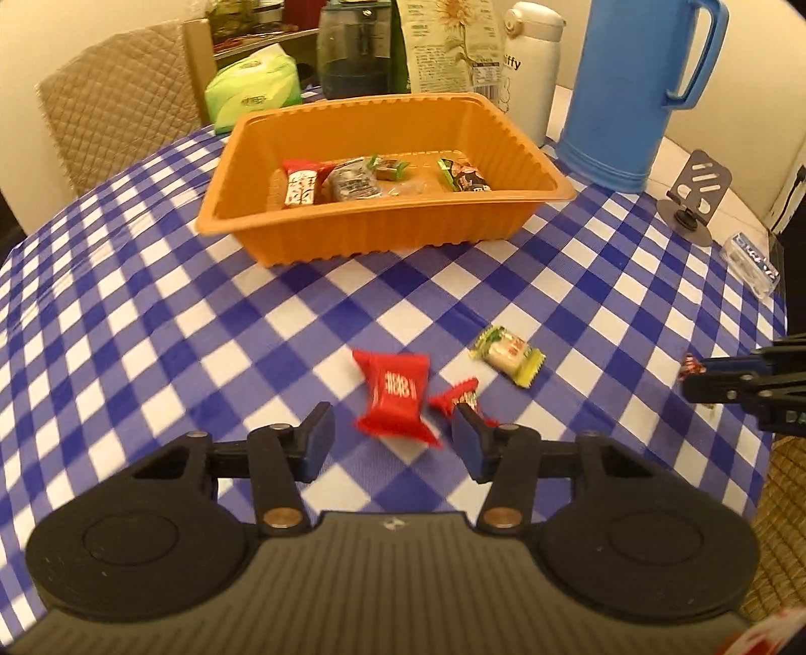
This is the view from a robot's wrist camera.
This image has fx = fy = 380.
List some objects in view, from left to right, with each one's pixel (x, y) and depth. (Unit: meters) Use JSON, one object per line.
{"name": "orange plastic basket", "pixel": [244, 198], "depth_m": 0.286}
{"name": "green tissue pack", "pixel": [268, 79], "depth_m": 0.410}
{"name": "red candy packet", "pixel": [306, 178], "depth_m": 0.297}
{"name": "clear plastic snack packet", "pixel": [351, 179], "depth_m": 0.318}
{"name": "glass kettle", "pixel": [353, 44], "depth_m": 0.389}
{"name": "red candy packet", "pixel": [397, 384], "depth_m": 0.196}
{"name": "clear plastic snack packet", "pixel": [413, 187], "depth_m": 0.326}
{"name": "sunflower seed bag", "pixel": [451, 46], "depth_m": 0.394}
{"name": "red candy packet", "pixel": [464, 391], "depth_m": 0.208}
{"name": "white bottle", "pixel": [533, 31], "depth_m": 0.296}
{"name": "blue plastic pitcher", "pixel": [634, 55], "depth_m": 0.250}

